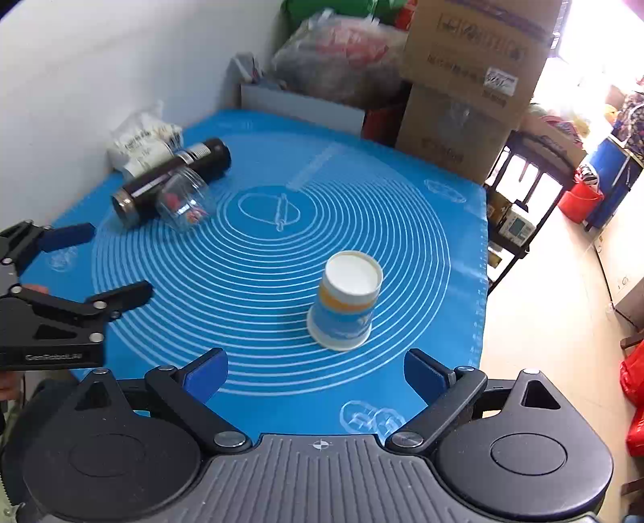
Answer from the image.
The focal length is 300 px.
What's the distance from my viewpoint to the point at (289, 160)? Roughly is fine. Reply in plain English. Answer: The point at (289, 160) sits 527 mm from the camera.
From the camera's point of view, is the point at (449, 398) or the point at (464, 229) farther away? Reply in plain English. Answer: Ranking the point at (464, 229) and the point at (449, 398) by depth, the farther comes out as the point at (464, 229).
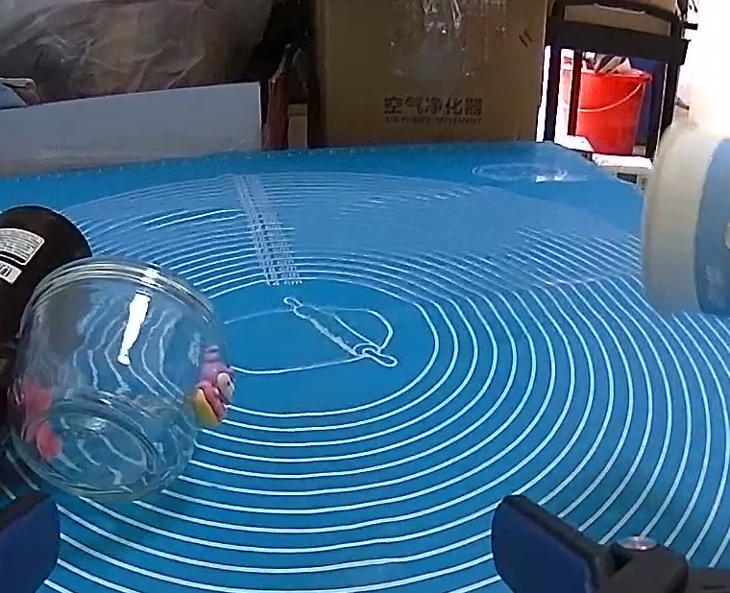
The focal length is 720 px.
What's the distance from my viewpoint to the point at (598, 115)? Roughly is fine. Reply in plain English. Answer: The point at (598, 115) sits 2170 mm from the camera.
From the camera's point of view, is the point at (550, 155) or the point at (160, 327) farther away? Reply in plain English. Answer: Ranking the point at (160, 327) and the point at (550, 155) by depth, the farther comes out as the point at (550, 155).
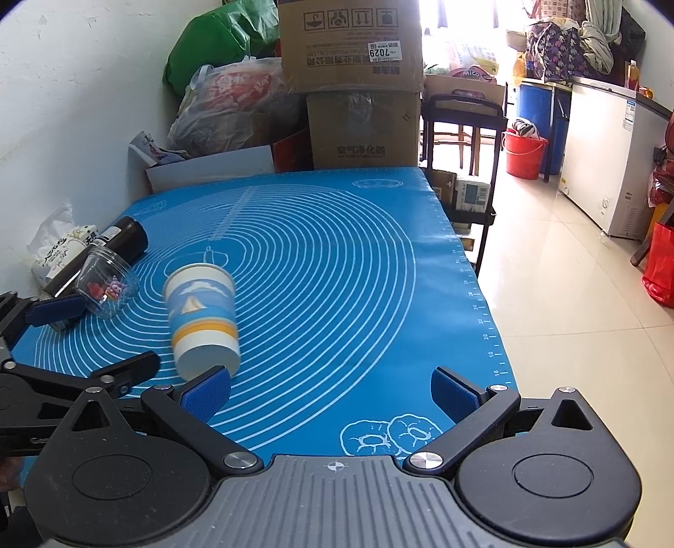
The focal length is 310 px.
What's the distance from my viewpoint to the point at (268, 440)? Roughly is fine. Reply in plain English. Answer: The point at (268, 440) sits 197 mm from the camera.
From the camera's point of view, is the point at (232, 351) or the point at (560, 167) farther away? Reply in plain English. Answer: Ranking the point at (560, 167) and the point at (232, 351) by depth, the farther comes out as the point at (560, 167).
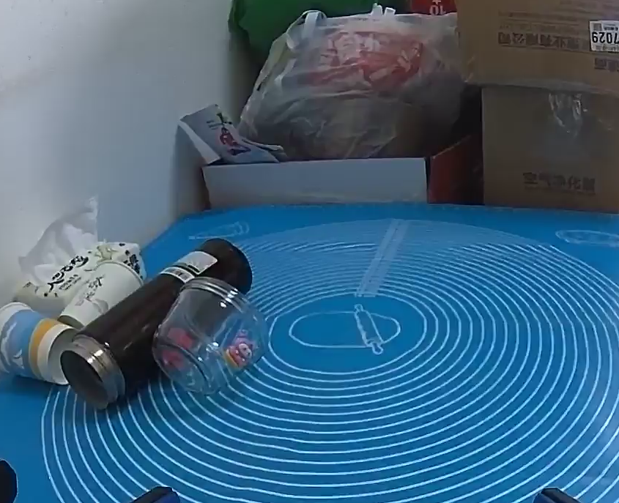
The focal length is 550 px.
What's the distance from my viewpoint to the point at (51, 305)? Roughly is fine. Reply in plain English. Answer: The point at (51, 305) sits 519 mm from the camera.
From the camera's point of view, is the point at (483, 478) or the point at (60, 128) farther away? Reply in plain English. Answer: Ranking the point at (60, 128) and the point at (483, 478) by depth, the farther comes out as the point at (60, 128).
